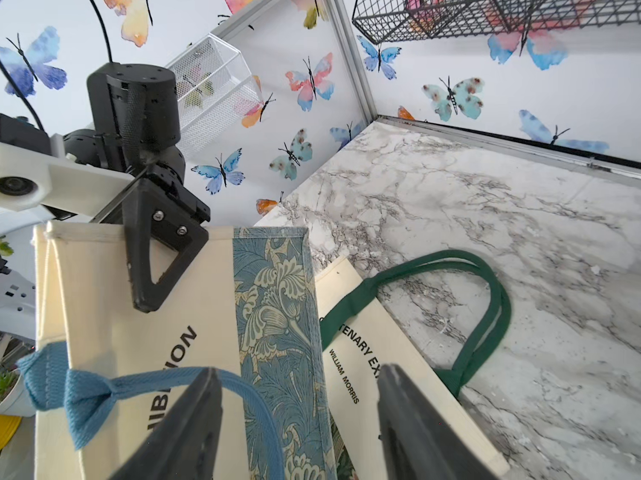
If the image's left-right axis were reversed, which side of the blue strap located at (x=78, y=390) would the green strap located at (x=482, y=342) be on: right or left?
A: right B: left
B
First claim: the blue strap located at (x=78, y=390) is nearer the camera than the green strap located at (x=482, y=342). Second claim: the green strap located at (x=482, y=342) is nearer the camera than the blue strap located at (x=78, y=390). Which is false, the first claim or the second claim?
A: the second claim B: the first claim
A
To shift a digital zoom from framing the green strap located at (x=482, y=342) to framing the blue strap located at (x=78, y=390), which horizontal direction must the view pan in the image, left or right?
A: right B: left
B
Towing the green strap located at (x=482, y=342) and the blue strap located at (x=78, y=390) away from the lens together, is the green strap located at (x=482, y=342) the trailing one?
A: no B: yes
A
